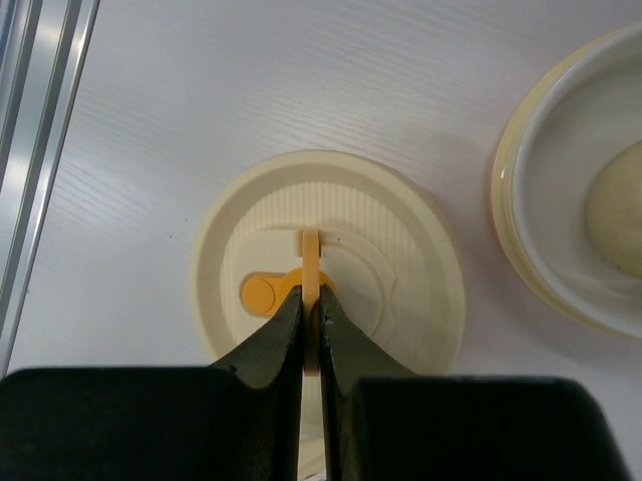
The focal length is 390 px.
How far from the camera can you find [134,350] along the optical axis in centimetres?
26.2

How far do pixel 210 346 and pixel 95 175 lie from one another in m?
0.162

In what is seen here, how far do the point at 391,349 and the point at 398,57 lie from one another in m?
0.143

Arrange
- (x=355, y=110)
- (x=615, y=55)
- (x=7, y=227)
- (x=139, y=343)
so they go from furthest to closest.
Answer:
(x=7, y=227), (x=139, y=343), (x=355, y=110), (x=615, y=55)

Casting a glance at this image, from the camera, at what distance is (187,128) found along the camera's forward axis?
23.4 cm

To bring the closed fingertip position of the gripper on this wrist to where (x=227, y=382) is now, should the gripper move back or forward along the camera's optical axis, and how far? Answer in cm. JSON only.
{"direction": "back", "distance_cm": 11.5}

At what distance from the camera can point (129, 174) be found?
0.249 metres

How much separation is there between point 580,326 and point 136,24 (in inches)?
11.70

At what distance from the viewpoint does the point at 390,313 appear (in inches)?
5.76

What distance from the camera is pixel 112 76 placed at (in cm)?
24.5

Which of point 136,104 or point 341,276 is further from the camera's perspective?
point 136,104

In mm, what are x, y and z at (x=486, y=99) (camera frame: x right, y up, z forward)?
(79, 69, 188)

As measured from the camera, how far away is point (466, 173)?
194 mm

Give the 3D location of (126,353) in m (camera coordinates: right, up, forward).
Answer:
(-0.131, -0.074, 0.264)

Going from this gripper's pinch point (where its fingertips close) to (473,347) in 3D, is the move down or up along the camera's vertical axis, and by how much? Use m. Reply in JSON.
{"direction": "down", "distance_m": 0.033}

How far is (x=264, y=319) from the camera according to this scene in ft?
0.530

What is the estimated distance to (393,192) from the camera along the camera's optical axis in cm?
13.9

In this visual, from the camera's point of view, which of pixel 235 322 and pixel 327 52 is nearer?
pixel 235 322

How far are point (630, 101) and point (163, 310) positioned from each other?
27.0 centimetres

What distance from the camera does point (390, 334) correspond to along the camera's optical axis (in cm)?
14.7

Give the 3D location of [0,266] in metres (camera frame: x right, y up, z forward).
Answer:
(-0.237, -0.016, 0.287)

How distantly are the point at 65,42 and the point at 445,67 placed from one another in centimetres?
23.8

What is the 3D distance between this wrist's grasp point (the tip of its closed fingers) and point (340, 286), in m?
0.012

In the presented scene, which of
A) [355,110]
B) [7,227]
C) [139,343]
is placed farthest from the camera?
[7,227]

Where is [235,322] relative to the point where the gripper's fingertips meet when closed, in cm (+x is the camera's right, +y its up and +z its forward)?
(-3.3, -1.3, 1.9)

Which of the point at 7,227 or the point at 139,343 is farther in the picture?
the point at 7,227

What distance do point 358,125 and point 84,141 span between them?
0.182 m
